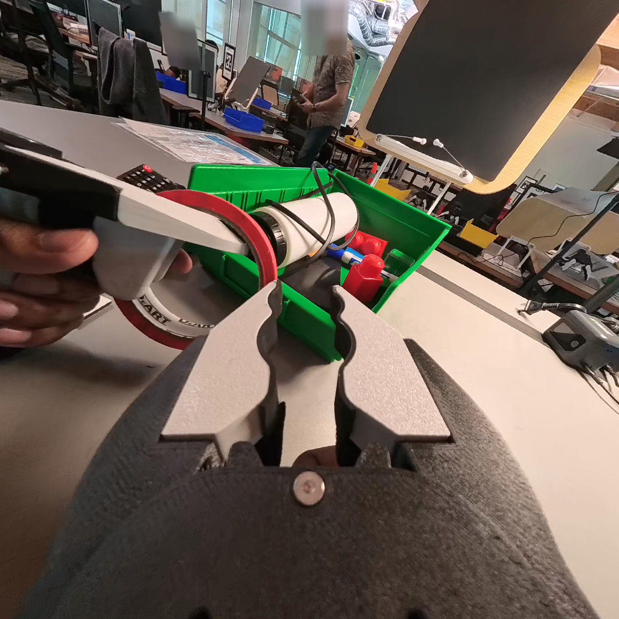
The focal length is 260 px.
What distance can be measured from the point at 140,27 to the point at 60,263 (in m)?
6.098

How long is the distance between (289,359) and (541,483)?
0.233 m

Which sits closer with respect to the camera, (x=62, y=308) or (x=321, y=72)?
(x=62, y=308)

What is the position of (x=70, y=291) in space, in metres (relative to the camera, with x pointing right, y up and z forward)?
(-0.134, 0.010, 0.145)

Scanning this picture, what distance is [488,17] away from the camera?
0.446 meters

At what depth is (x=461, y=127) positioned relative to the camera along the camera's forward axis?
47.7 centimetres

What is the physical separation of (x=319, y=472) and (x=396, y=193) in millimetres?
2204

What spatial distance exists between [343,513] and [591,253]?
219.0 cm

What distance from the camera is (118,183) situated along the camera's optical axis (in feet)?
0.402

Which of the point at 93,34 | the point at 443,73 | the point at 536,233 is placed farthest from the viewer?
the point at 93,34

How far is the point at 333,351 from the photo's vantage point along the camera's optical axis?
21.2 cm

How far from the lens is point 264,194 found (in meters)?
0.324

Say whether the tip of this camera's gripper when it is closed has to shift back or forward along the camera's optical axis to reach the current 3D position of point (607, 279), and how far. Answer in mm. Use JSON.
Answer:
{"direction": "forward", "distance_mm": 1392}

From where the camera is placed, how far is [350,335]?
97 millimetres

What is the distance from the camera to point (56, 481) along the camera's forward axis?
0.129 m

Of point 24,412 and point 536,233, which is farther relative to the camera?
point 536,233

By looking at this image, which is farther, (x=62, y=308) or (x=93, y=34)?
(x=93, y=34)

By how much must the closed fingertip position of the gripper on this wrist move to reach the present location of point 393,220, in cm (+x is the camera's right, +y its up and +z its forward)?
(13.8, 12.9, 26.6)

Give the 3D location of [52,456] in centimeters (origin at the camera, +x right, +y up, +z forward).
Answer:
(-13.4, -7.6, 13.5)

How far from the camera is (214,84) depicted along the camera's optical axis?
187.3 centimetres

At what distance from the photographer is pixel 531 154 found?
0.439 m

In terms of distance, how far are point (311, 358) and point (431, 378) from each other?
0.168 m

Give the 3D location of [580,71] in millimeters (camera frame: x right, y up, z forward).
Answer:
(412, 363, 396)

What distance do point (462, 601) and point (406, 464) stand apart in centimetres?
2.4

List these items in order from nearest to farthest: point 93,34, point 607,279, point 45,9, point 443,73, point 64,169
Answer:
point 64,169 < point 443,73 < point 607,279 < point 93,34 < point 45,9

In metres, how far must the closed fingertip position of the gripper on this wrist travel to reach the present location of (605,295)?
0.680

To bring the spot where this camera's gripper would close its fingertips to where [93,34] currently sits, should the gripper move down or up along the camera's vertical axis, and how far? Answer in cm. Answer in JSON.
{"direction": "up", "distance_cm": 200.6}
